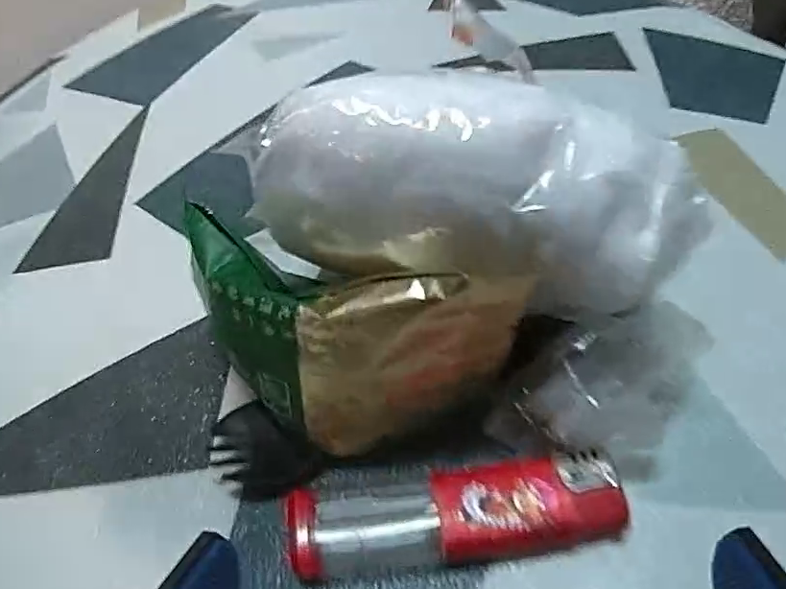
Ignore everything else; how wide is the red tube in m?
Answer:
0.024 metres
What's the biggest dimension of the red tube in m?
Answer:
0.084 metres
Depth-wise, which is further back, the packet or the black fork?
Answer:
the black fork
